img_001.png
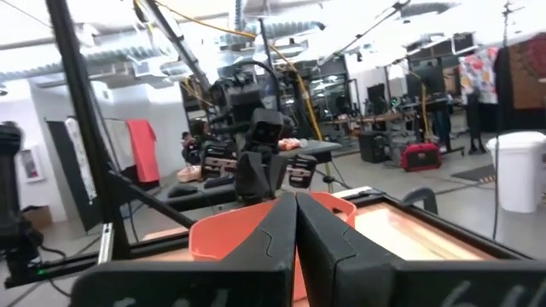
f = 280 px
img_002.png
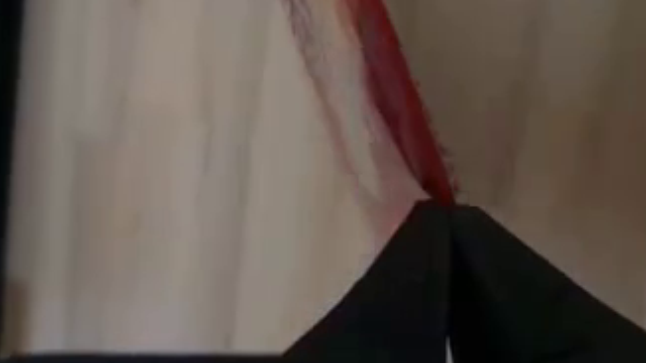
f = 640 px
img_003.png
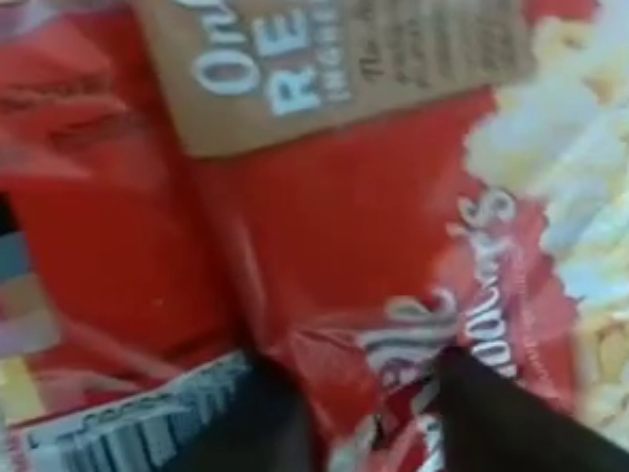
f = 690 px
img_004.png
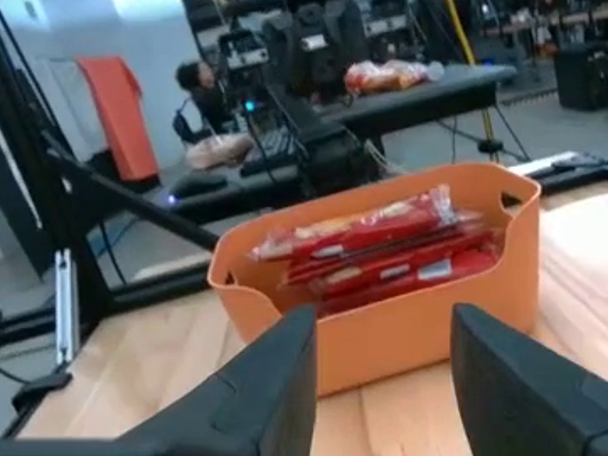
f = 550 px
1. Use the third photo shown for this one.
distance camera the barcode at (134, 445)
About 0.09 metres from the camera.
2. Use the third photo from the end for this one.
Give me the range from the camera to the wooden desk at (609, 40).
It's 0.17 metres away.
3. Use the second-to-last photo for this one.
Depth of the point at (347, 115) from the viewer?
It's about 0.08 metres away.
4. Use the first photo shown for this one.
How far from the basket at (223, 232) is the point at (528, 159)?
Looks like 2.62 metres.
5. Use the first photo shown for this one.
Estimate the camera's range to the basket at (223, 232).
I'd estimate 0.56 metres.
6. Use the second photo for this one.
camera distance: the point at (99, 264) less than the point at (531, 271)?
No.
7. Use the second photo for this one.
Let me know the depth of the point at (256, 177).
I'd say 0.24 metres.
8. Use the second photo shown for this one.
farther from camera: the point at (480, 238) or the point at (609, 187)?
The farther one is the point at (609, 187).
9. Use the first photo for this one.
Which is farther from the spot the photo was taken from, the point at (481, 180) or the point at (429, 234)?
I think the point at (481, 180).
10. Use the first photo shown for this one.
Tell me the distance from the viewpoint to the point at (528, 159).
I'd say 2.12 metres.
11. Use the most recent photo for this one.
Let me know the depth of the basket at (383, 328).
0.41 metres from the camera.
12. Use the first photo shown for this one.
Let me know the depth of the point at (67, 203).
Roughly 4.06 metres from the viewpoint.
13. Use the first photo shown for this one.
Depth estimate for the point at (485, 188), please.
About 2.79 metres.
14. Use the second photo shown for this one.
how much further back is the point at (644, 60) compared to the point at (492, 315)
Roughly 0.09 metres farther from the camera.
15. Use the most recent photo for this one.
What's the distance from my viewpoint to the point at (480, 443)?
Around 0.09 metres.
